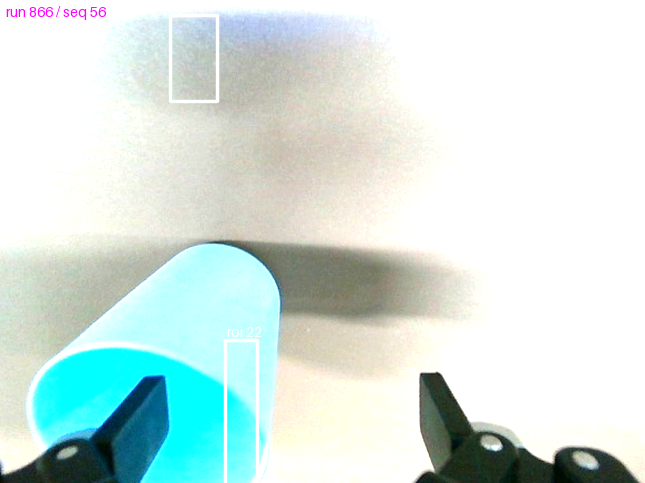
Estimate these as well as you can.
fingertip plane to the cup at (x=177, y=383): 1 in
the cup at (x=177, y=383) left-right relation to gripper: left
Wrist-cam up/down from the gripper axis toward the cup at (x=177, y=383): down
